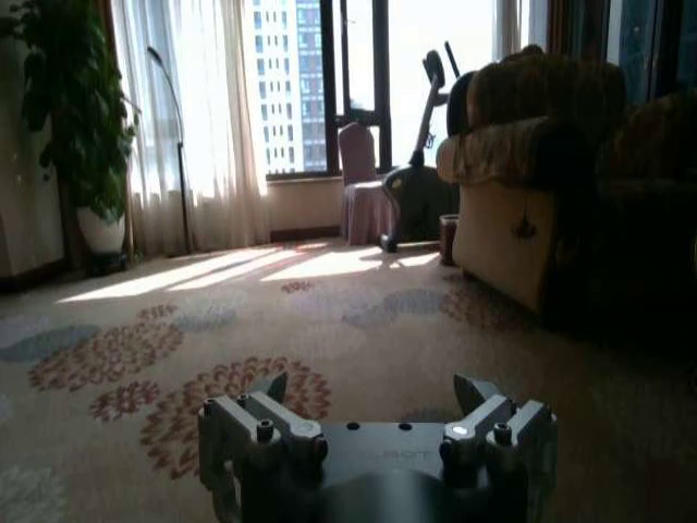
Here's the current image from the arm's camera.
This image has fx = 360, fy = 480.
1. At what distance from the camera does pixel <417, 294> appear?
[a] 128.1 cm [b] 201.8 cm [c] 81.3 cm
b
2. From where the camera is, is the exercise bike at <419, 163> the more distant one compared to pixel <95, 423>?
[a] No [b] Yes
b
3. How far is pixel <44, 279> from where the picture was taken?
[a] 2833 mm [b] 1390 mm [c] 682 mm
a
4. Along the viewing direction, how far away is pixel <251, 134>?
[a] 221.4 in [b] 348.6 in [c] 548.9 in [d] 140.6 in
d
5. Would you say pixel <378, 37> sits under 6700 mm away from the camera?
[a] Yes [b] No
a
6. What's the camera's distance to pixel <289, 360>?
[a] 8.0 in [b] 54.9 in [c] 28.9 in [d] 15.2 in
b
